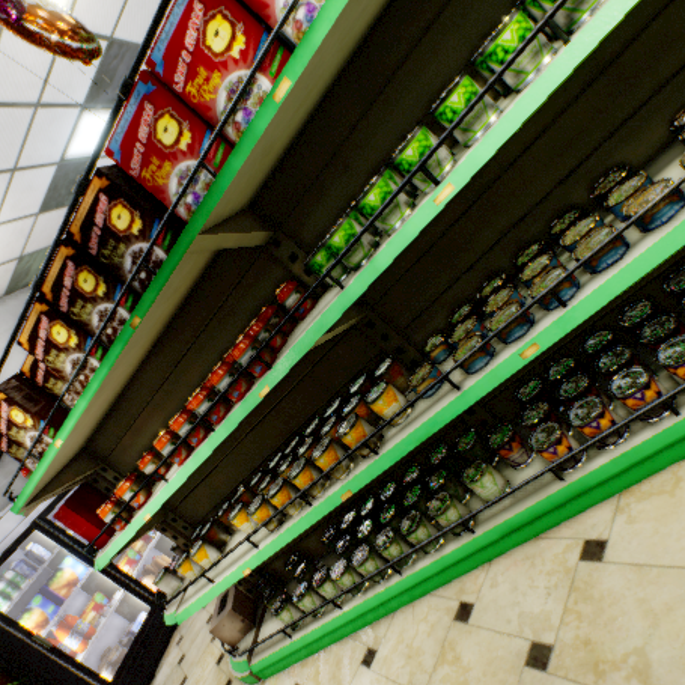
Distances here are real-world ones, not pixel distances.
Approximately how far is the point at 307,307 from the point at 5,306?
7669 millimetres

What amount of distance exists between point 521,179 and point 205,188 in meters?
1.28

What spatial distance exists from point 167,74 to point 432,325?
1518mm

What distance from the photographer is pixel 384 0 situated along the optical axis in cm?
185

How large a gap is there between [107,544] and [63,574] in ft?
8.53

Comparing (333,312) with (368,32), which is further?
(368,32)

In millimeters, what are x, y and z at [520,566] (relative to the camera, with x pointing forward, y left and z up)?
(2060, -751, -967)

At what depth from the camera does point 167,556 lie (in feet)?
20.5

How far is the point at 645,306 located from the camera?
218 centimetres

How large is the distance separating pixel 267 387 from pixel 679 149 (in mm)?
1736

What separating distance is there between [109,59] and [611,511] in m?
7.30

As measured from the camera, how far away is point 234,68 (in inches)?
63.0

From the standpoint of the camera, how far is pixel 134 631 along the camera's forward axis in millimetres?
4880

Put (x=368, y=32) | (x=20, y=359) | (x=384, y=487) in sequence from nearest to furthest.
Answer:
1. (x=368, y=32)
2. (x=384, y=487)
3. (x=20, y=359)

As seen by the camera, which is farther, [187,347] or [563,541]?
[187,347]

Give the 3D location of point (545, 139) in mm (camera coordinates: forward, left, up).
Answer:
(2064, -778, 778)

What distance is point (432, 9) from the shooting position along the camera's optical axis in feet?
6.38

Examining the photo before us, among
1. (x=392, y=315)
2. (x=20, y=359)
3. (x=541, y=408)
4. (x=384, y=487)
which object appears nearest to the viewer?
(x=541, y=408)

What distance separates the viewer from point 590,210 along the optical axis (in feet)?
7.03

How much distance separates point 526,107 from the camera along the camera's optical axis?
1.49 meters

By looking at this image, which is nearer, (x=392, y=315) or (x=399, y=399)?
(x=399, y=399)

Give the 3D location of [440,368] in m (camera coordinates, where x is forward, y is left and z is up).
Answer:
(2.24, -0.43, -0.13)

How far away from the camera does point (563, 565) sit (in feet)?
6.26
